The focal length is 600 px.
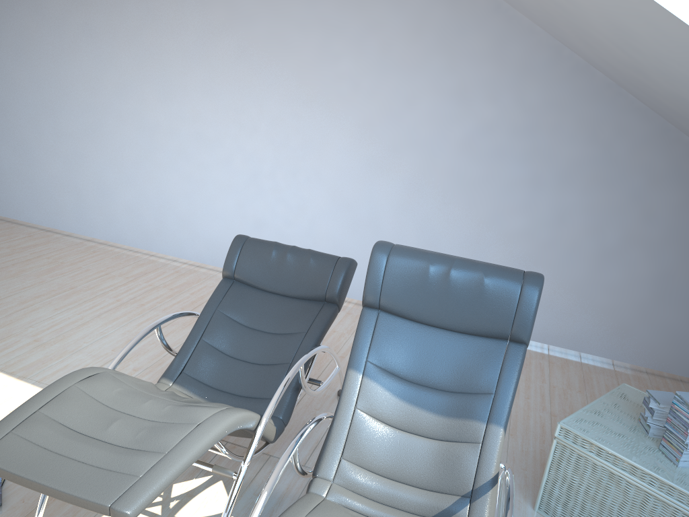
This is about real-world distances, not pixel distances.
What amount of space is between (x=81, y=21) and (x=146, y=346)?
3.22 meters

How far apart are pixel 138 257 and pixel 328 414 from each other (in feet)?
12.4

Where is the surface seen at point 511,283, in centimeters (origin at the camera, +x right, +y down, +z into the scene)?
(69, 10, 245)

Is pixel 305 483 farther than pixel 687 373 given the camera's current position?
No

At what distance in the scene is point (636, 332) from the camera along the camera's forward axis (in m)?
4.63

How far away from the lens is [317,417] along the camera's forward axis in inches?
93.9

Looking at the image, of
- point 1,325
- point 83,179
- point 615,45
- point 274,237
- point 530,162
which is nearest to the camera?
point 615,45

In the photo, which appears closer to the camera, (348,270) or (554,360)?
(348,270)

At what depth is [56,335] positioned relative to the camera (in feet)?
13.3

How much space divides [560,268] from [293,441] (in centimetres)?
321

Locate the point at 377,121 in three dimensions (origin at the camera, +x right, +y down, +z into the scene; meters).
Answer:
(0.26, -1.11, 4.83)

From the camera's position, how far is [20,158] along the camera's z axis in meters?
6.01

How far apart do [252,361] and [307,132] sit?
252 cm

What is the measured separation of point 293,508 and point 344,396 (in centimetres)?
51

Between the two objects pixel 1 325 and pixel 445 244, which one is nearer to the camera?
pixel 1 325

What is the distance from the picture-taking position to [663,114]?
4008 millimetres

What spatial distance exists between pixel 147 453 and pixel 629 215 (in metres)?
3.84

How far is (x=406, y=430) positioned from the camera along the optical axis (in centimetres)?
242

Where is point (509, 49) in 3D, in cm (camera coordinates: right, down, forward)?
(122, -154, 440)

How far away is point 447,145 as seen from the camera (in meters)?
4.71

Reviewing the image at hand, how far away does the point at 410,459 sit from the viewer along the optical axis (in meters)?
2.37

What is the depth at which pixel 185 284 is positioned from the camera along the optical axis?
523cm

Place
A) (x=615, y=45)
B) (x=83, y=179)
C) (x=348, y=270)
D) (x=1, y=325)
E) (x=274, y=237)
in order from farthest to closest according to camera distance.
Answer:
1. (x=83, y=179)
2. (x=274, y=237)
3. (x=1, y=325)
4. (x=348, y=270)
5. (x=615, y=45)
